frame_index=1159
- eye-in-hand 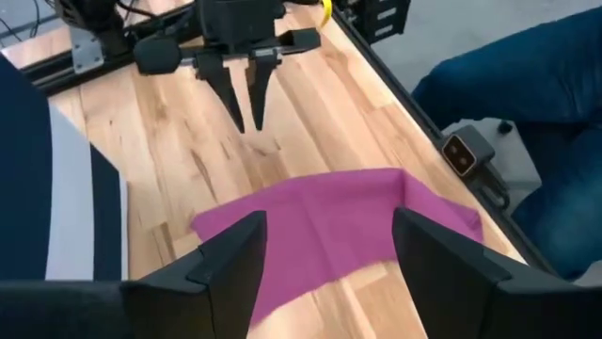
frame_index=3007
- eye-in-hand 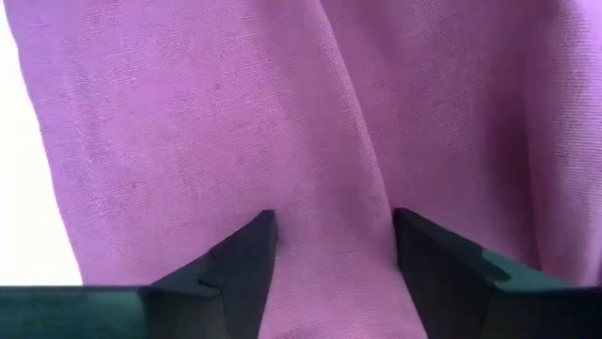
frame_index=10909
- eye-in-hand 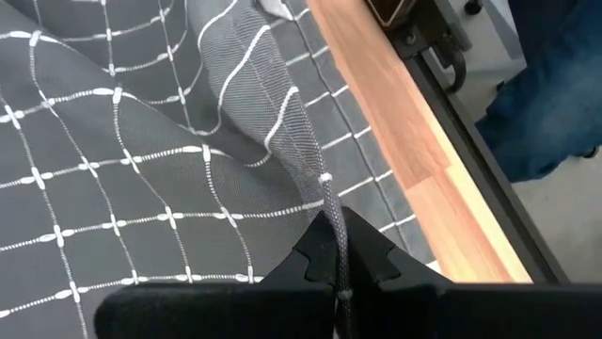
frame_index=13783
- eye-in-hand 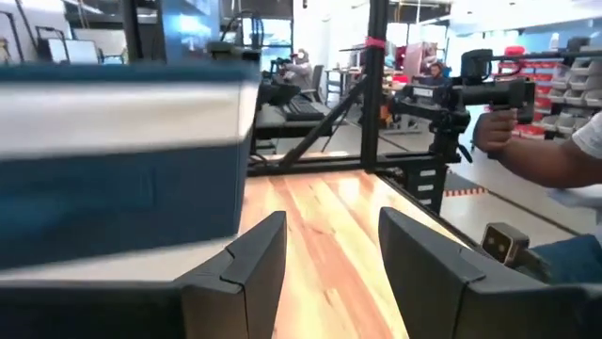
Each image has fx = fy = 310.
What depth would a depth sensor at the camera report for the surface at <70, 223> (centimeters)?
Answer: ~15.3 centimeters.
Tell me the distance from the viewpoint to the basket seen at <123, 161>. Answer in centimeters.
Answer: ~14.9 centimeters.
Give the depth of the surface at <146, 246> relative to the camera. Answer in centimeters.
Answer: ~17.1 centimeters.
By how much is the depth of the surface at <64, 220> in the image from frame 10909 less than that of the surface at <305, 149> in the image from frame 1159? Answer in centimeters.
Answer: 25.7 centimeters.
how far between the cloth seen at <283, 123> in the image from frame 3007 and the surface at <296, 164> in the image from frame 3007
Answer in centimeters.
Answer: ~1.5 centimeters.
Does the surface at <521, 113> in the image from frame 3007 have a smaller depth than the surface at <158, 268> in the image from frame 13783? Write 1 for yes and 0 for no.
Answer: 1
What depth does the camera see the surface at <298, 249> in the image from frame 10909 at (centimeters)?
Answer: ~7.3 centimeters.
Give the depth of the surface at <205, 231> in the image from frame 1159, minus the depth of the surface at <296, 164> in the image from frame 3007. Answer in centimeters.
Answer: 27.5 centimeters.
